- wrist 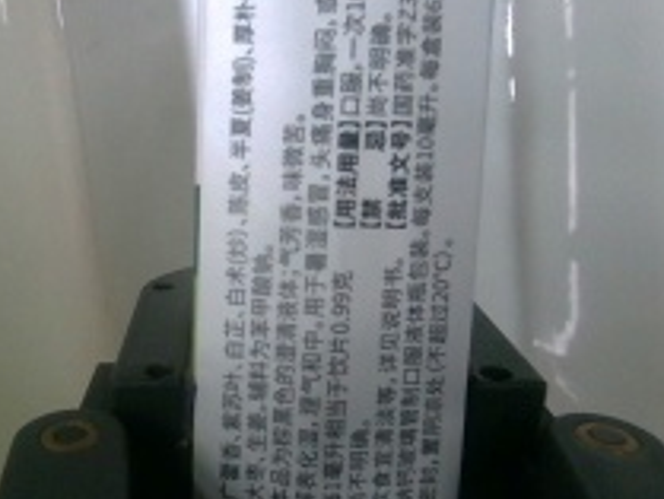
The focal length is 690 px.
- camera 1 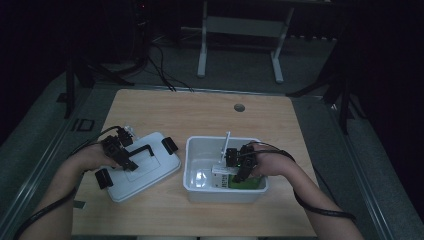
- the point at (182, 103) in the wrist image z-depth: 17.6 centimeters.
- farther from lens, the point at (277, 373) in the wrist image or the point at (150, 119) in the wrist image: The point at (150, 119) in the wrist image.
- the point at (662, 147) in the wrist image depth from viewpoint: 18.7 centimeters.
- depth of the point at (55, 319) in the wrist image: 18.1 centimeters.
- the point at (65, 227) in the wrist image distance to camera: 17.8 centimeters.
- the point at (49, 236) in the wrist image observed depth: 17.8 centimeters.
